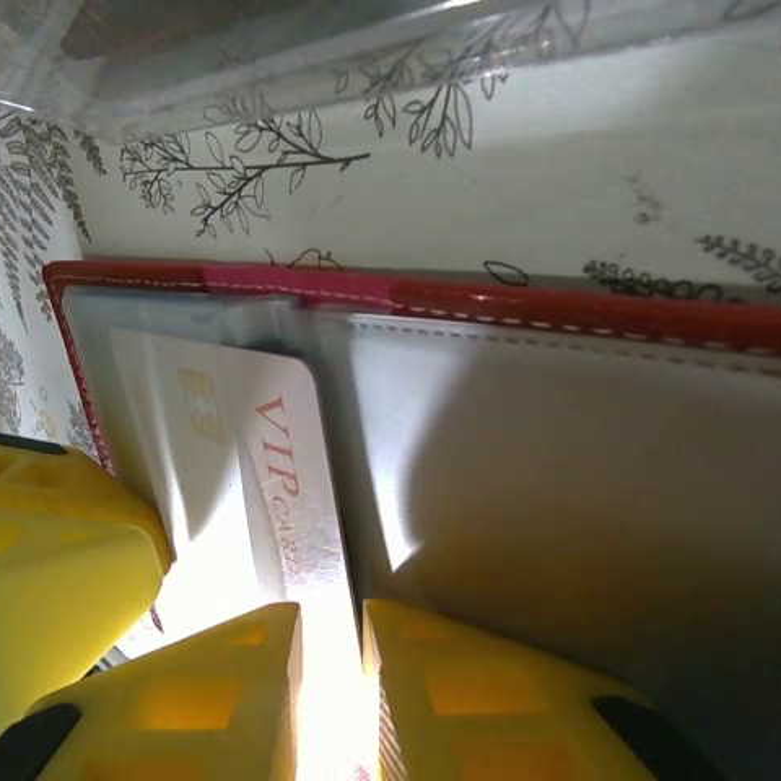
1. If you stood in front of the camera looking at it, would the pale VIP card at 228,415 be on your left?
no
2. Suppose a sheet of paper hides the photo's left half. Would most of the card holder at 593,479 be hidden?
no
